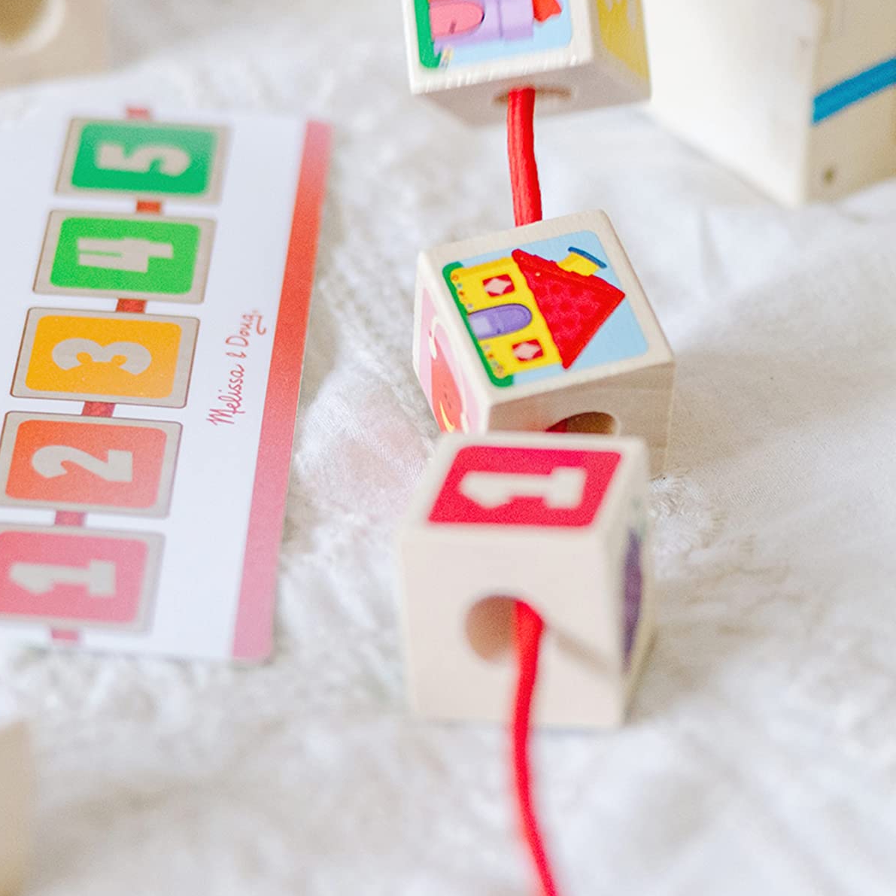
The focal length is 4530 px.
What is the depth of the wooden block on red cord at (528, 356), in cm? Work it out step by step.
Edges: (414, 350), (671, 351)
True span ≈ 4.0 cm
Apparent span = √((671 - 414)² + (351 - 350)²) = 257 px
Depth = focal length × true span / apparent span = 4530 × 4.0 / 257 = 70.5 cm
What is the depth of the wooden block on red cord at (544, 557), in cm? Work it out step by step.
Edges: (542, 434), (544, 726)
True span ≈ 4.3 cm
Apparent span = √((544 - 542)² + (726 - 434)²) = 292 px
Depth = focal length × true span / apparent span = 4530 × 4.3 / 292 = 66.7 cm
